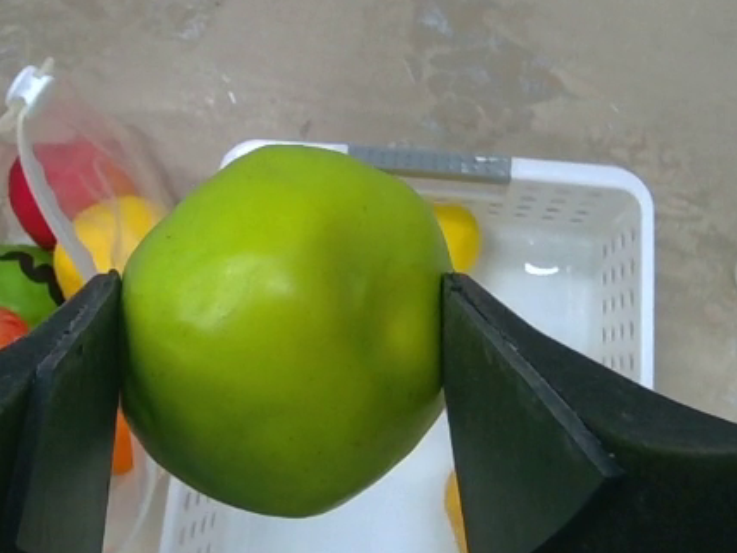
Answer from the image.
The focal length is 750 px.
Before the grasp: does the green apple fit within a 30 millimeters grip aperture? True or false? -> false
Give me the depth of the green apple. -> 119 millimeters
